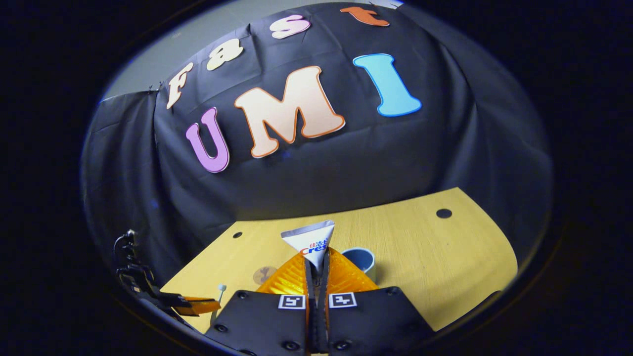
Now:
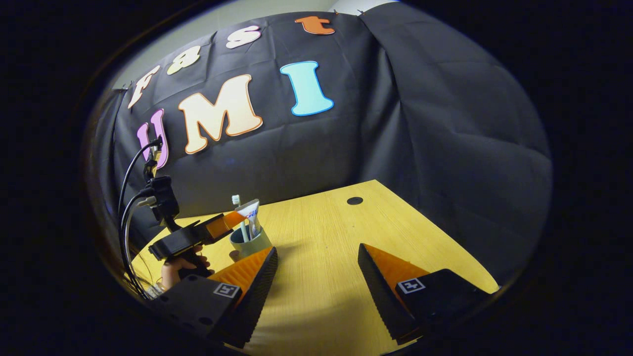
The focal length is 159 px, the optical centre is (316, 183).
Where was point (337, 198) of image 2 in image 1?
[424, 209]
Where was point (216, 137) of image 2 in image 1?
[290, 139]
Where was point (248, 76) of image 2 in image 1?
[317, 68]
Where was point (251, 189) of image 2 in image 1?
[331, 196]
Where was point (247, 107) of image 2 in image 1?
[324, 104]
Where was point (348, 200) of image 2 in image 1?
[437, 213]
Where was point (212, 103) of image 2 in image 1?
[279, 98]
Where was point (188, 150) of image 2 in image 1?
[254, 153]
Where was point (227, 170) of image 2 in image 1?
[305, 175]
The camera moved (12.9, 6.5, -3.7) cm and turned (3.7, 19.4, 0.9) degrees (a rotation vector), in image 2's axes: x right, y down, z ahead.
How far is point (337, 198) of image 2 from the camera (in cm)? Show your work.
In image 1: (424, 209)
Lens distortion: too large to triangulate
Depth ≈ 57.2 cm
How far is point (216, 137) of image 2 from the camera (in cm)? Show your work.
In image 1: (290, 139)
Lens distortion: too large to triangulate
Depth ≈ 52.1 cm
